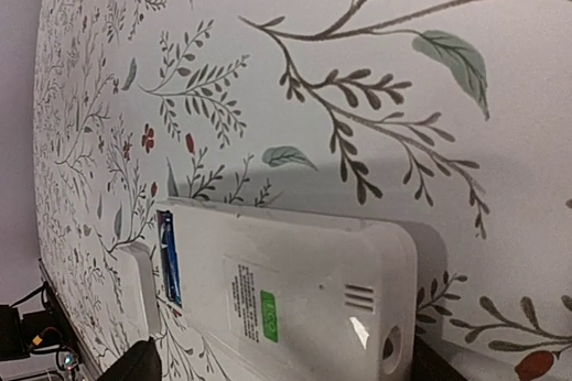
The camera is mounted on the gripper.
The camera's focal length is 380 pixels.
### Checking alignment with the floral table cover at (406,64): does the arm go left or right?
right

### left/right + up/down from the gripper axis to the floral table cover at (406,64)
right by 3 centimeters and up by 7 centimeters

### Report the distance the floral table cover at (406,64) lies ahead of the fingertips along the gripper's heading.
approx. 3 centimeters

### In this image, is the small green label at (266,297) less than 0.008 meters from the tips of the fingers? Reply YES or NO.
NO

